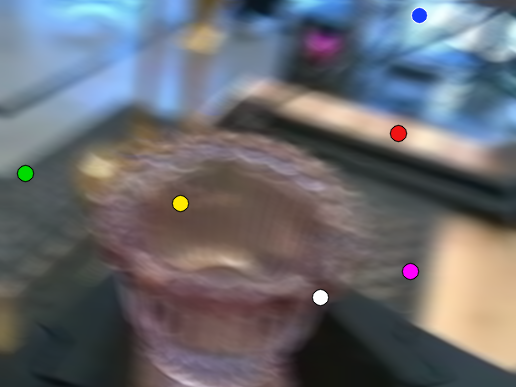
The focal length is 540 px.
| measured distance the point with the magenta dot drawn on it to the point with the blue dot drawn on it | 117.6 inches |
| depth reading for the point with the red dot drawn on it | 28.5 inches |
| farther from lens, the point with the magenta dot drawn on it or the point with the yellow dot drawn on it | the point with the magenta dot drawn on it |
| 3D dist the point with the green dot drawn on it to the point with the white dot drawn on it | 10.0 inches |
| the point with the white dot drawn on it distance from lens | 3.1 inches |
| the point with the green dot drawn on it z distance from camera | 11.3 inches |
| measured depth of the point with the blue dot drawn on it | 118.0 inches |
